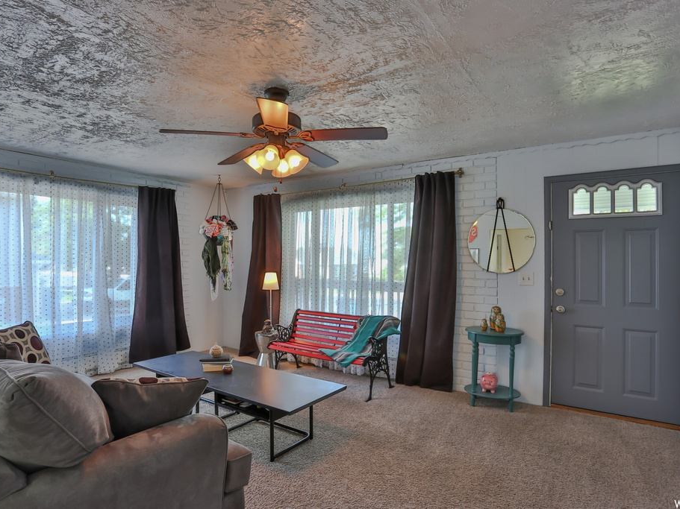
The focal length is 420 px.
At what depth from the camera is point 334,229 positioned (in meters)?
5.11

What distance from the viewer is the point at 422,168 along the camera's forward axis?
456 cm

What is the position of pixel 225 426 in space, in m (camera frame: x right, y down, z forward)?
(-0.48, 0.71, 1.72)

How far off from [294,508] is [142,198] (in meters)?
4.10

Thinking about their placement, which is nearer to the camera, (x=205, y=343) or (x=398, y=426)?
(x=398, y=426)

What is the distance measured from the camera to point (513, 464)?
2689 millimetres

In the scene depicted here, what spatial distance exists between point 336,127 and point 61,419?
2.72 m

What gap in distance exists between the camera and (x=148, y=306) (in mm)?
5055

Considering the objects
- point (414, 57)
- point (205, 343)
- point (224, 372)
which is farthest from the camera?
point (205, 343)

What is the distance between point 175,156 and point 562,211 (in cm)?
381

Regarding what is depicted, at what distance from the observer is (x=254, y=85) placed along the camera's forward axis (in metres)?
2.60

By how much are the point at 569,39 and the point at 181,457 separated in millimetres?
2559

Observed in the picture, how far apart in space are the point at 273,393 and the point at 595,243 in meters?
2.97

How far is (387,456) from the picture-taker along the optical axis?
2775 mm

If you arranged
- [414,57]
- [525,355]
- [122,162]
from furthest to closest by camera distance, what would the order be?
[122,162]
[525,355]
[414,57]

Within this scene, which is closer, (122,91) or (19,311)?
(122,91)

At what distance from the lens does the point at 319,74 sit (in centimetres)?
245

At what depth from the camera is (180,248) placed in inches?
218

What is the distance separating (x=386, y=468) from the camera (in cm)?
262

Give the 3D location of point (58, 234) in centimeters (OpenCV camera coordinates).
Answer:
(-298, -21, 439)

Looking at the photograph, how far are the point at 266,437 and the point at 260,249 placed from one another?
2.97 meters

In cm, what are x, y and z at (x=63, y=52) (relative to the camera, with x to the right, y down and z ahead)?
(-146, -107, 218)

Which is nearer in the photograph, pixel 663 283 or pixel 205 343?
pixel 663 283
